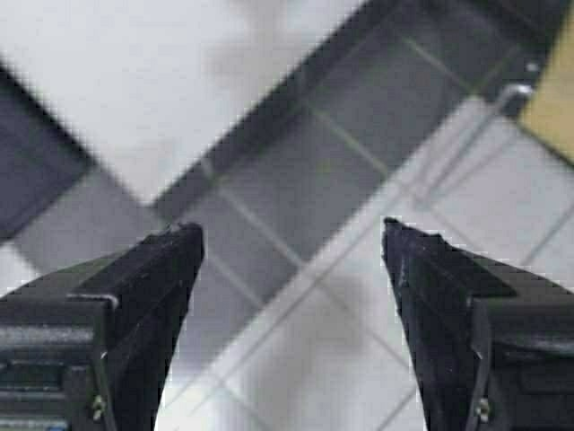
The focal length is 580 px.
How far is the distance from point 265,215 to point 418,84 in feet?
1.45

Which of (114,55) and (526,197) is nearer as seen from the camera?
(114,55)

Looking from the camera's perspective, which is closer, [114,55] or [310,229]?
[114,55]

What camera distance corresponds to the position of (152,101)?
2.702ft

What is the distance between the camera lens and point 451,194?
1226mm

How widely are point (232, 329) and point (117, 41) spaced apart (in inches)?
25.77

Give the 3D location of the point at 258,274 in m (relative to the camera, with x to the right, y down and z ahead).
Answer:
(-0.115, 0.147, 1.184)

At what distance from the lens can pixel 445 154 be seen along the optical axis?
1.25 metres

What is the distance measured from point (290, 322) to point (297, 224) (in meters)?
0.20

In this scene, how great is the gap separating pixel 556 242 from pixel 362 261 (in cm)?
39.8

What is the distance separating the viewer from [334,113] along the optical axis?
127.0cm

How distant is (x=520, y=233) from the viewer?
3.949 feet

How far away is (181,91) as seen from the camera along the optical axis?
868 mm

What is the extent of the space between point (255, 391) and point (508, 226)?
2.002ft

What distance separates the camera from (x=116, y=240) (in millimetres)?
1189

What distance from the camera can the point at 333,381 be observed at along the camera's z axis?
1.13 m

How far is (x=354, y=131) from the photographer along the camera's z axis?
4.134ft

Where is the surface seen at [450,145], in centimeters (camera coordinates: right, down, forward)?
(28.9, -12.0, 125.0)

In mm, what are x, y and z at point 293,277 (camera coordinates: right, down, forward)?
(-44, 153, 1189)

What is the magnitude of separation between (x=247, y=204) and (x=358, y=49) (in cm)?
42.7
